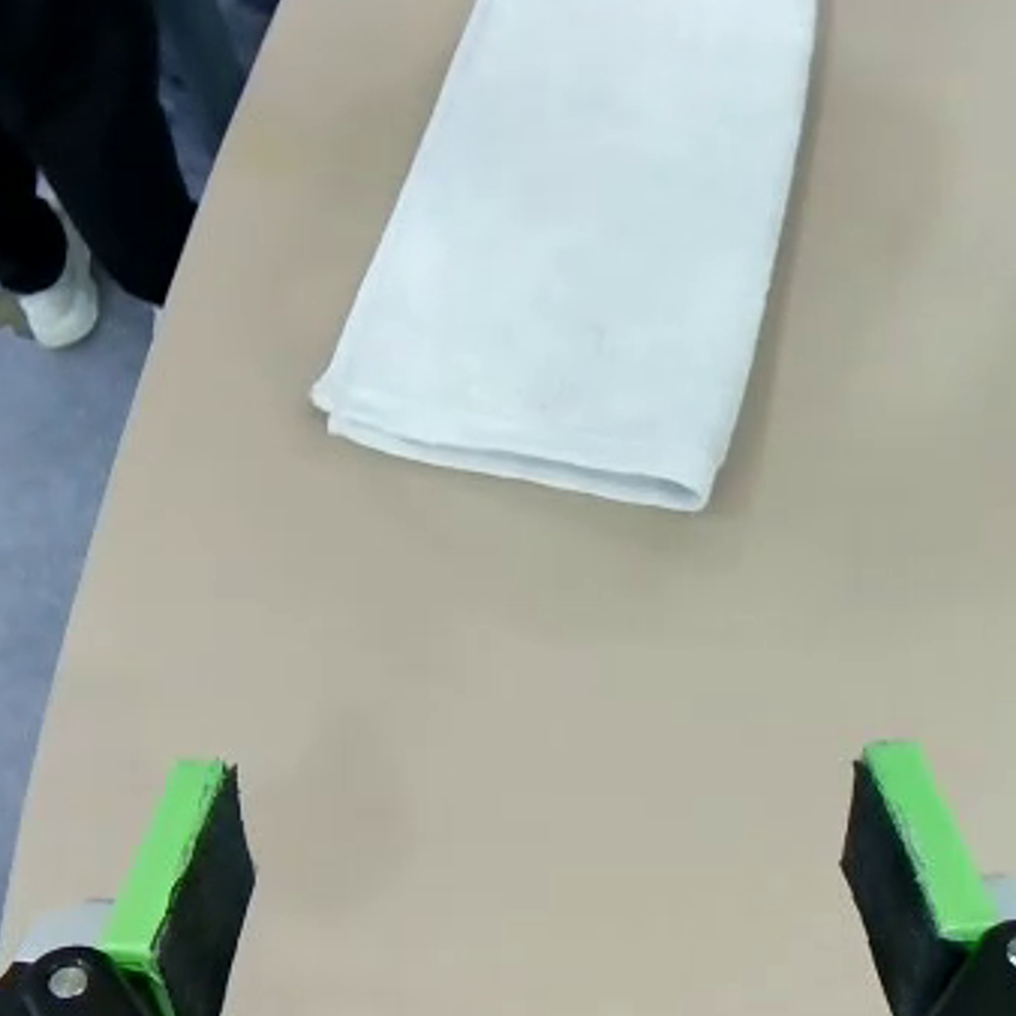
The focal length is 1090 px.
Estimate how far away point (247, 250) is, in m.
0.501
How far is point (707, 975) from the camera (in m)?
0.386
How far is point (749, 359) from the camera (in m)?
0.454
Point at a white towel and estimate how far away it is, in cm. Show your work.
Position in the image: (560, 302)
Edge pixels: (424, 133), (780, 222)
Size in pixels = √((780 - 424)² + (222 - 133)²) = 367 px
Physical size ≈ 17.6 cm
Distance = focal length · physical size / size in pixels = 1090 · 17.6 / 367 = 52.3 cm
